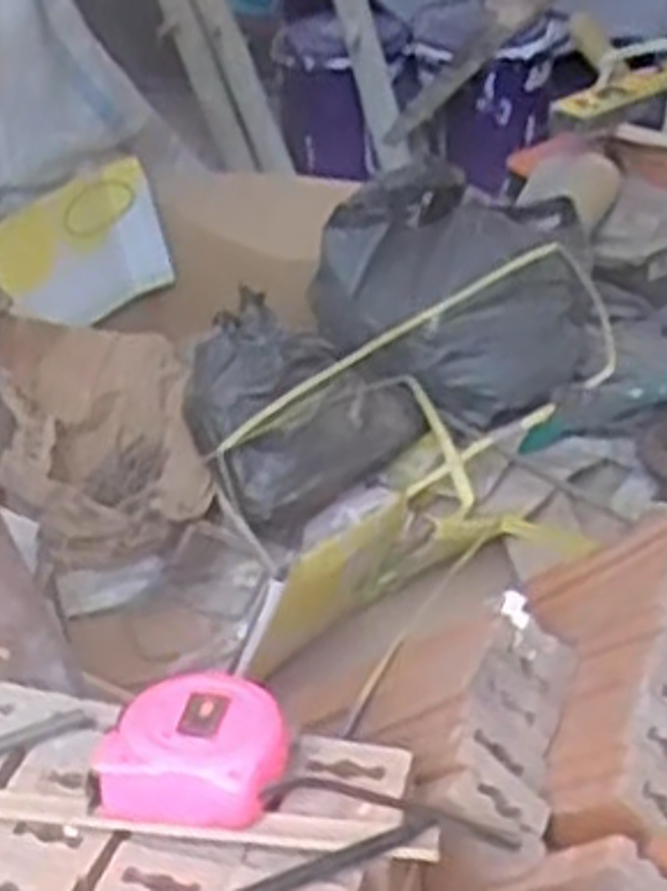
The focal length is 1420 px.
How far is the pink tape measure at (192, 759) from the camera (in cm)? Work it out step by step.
Endpoints: (91, 757), (290, 757)
True span ≈ 10.2 cm
Span in the image = 290 - 91 = 199 px
Distance = focal length · true span / span in the image = 1420 · 10.2 / 199 = 72.8 cm
